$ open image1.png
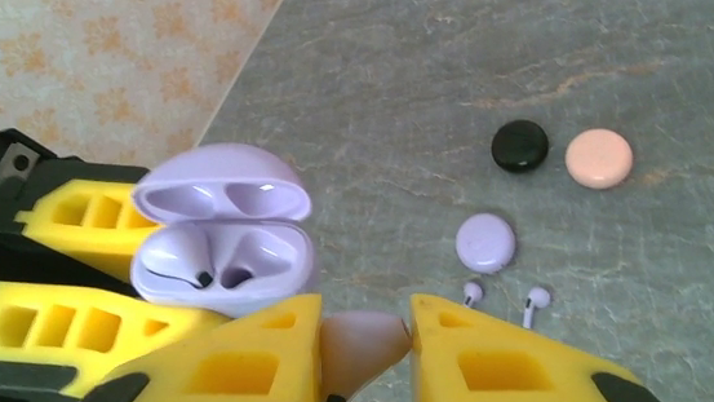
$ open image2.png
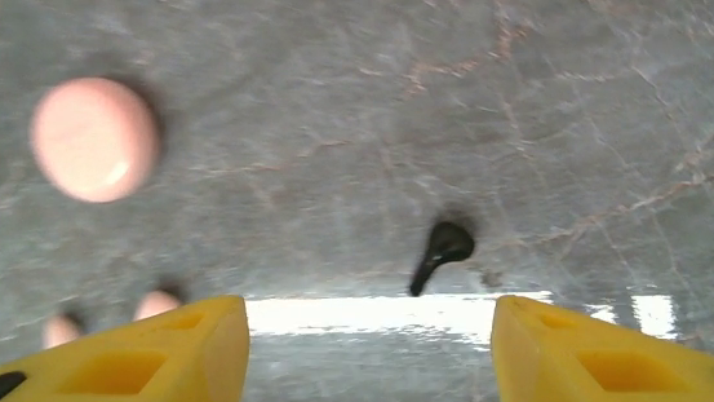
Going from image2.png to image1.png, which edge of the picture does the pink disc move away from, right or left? left
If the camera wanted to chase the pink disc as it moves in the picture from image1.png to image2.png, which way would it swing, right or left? left
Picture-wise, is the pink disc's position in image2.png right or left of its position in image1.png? left
